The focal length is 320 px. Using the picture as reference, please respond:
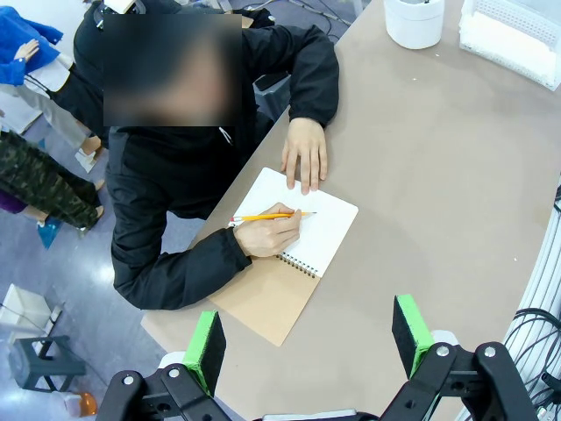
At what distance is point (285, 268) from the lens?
21.88 inches

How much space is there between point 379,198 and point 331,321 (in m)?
0.23

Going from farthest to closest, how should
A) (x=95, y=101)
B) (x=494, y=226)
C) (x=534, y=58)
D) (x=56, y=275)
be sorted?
(x=56, y=275)
(x=95, y=101)
(x=534, y=58)
(x=494, y=226)

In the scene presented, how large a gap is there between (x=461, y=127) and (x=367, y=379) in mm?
502

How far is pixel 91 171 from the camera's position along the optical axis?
207.0 centimetres

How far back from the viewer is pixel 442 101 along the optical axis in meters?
0.57

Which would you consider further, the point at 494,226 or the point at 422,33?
the point at 422,33

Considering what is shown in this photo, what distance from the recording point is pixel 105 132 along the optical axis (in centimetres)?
166.1

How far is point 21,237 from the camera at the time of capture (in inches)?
83.85

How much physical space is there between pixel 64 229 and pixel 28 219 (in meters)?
0.65

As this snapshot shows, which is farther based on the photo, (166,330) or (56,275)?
(56,275)

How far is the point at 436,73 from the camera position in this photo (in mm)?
599

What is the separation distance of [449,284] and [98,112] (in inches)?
72.17

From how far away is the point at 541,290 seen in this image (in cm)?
52.0

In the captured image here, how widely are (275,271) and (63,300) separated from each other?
197.2 centimetres

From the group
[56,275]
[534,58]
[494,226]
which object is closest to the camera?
[494,226]

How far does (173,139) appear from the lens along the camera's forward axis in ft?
1.89

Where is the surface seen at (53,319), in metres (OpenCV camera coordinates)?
(-1.550, 0.713, 1.688)

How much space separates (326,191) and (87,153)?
2.08 meters

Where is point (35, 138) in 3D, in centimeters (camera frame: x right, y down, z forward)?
(-259.6, -81.6, 258.2)

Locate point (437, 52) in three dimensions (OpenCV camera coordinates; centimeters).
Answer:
(37.2, -38.5, 61.6)

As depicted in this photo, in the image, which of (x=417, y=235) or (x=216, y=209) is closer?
(x=417, y=235)

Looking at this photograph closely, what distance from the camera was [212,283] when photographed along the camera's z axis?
1.766ft
